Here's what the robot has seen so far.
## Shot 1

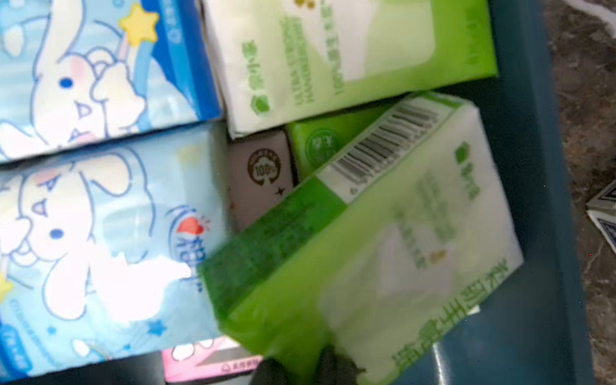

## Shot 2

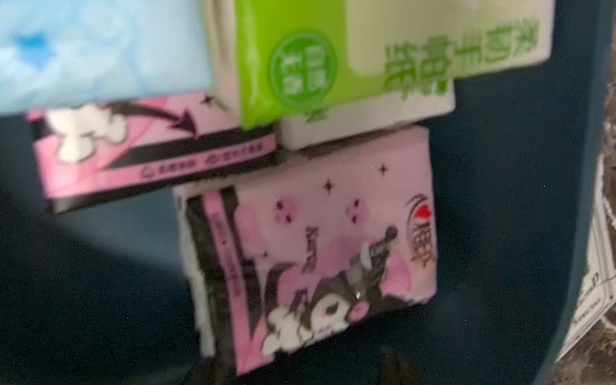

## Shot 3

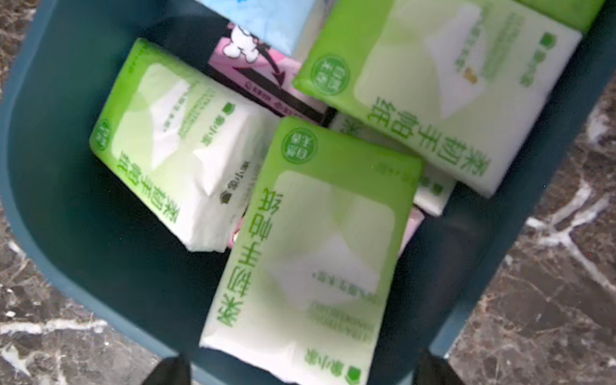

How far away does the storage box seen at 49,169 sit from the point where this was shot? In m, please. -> 0.147 m
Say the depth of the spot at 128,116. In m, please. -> 0.152 m
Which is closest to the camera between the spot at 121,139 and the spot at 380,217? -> the spot at 380,217
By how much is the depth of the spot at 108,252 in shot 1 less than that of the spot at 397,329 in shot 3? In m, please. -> 0.054 m
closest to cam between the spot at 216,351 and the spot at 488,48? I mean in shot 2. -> the spot at 488,48
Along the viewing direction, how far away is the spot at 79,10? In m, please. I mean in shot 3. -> 0.129 m
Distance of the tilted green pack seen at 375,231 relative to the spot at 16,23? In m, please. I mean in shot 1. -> 0.093 m
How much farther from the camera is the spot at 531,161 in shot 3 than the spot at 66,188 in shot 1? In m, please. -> 0.026 m
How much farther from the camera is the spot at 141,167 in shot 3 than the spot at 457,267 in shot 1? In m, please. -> 0.055 m
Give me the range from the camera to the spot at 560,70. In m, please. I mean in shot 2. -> 0.092 m
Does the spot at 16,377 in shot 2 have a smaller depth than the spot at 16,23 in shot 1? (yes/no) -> no
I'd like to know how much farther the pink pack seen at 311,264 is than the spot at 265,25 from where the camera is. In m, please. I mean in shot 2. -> 0.050 m
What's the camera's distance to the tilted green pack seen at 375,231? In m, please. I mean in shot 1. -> 0.088 m
